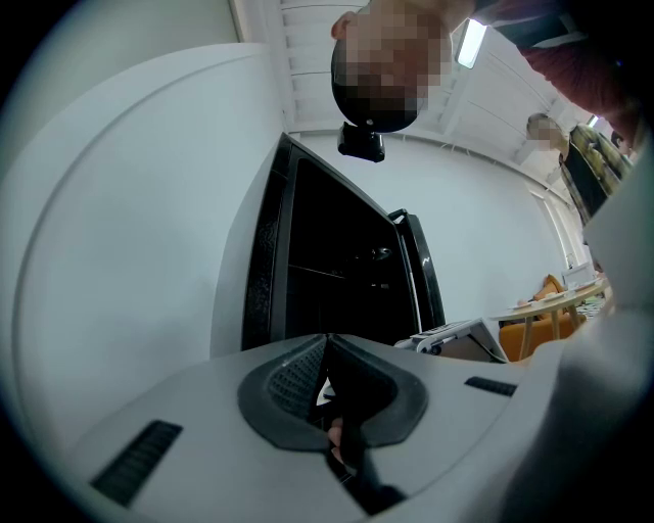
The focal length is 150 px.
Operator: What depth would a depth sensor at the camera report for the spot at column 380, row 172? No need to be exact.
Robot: The camera is 137 centimetres from the spot at column 380, row 172.
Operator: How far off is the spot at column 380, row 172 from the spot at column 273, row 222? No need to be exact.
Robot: I get 161 centimetres.
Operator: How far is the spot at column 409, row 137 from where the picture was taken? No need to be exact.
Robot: Its depth is about 160 centimetres.
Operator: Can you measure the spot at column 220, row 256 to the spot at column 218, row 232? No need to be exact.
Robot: That's roughly 11 centimetres.
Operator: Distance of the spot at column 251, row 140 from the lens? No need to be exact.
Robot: About 75 centimetres.
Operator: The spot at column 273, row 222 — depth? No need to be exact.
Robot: Its depth is about 14 centimetres.
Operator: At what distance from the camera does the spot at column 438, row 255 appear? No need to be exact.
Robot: The depth is 108 centimetres.
